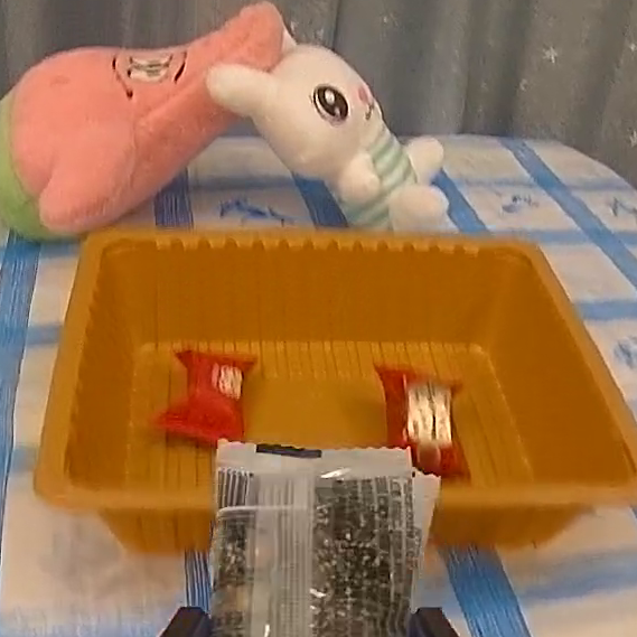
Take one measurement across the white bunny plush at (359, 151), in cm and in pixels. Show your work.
Real span: about 15.9 cm
Endpoints: (271, 70), (436, 221)
Span in pixels = sqrt((436 - 271)^2 + (221 - 70)^2) = 224 px
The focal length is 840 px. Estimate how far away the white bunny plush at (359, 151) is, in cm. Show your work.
Distance from the camera = focal length * real span / span in pixels = 840 * 15.9 / 224 = 59.6 cm
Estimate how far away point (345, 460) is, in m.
0.17
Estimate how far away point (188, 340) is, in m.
0.50
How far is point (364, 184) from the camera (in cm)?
57.7
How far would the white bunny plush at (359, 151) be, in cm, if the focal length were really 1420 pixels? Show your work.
Distance from the camera = focal length * real span / span in pixels = 1420 * 15.9 / 224 = 100.8 cm
